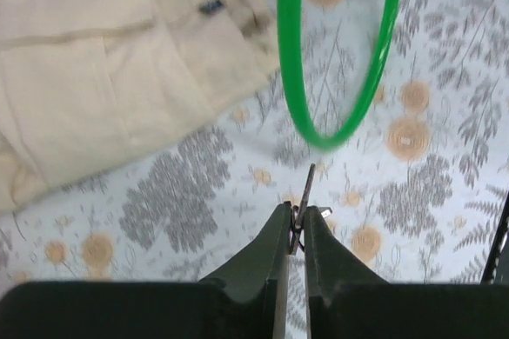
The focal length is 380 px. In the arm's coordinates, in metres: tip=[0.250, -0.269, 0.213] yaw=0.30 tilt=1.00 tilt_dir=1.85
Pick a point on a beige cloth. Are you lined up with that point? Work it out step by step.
Beige cloth: at (90, 69)
Going straight down, the gripper lands at: (295, 211)
Error right in the picture ≈ -0.159 m
Error up in the picture ≈ 0.109 m
Picture right, in the arm's axes = (cos(yaw), sin(yaw)) = (cos(0.30), sin(0.30)) = (0.955, 0.296)
Picture up, in the arm's axes = (-sin(yaw), cos(yaw)) = (-0.296, 0.955)
Move = error right · picture right + error up · picture up = -0.159 · (0.955, 0.296) + 0.109 · (-0.296, 0.955) = (-0.184, 0.057) m
New position = tip + move = (0.250, -0.269) + (-0.184, 0.057) = (0.066, -0.212) m
Distance to move = √((-0.184)² + 0.057²) = 0.193 m
Lined up (within 0.02 m)? 0.193 ≥ 0.02, so no
